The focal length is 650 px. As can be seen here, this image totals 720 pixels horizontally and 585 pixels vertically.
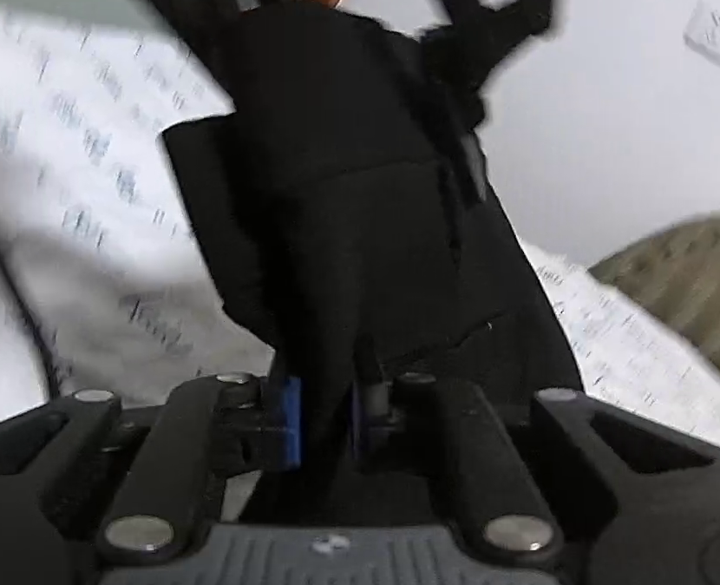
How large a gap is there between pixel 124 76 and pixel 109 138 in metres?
0.123

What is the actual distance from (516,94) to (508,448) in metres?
1.261

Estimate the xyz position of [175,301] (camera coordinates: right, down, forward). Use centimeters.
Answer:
(-8.1, 0.5, 28.0)

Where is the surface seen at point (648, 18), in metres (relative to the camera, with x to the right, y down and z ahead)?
(0.578, -0.521, 1.107)

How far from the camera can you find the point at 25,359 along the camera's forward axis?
0.650 feet

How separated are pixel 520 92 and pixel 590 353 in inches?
32.46

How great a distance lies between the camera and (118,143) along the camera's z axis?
0.374 meters

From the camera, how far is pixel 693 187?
112.0cm

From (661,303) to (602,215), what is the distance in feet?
0.718

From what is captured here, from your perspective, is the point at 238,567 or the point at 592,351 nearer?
the point at 238,567

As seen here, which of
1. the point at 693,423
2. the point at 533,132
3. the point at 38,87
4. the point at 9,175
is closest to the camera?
the point at 9,175

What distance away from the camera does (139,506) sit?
63 millimetres

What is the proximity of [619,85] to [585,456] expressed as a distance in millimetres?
1250

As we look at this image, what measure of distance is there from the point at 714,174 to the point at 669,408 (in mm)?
762

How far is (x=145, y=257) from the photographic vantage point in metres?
0.294

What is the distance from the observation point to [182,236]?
0.332 metres

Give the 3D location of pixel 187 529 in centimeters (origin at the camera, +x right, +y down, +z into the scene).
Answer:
(-1.7, 2.4, 6.0)

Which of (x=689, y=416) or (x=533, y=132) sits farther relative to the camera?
(x=533, y=132)

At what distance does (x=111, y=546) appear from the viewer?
5.7 centimetres

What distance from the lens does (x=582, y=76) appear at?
1176 millimetres

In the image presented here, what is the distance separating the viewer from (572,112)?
1.193 metres

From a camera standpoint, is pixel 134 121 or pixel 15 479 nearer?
pixel 15 479

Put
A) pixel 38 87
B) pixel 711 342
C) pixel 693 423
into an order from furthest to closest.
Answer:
pixel 711 342, pixel 693 423, pixel 38 87
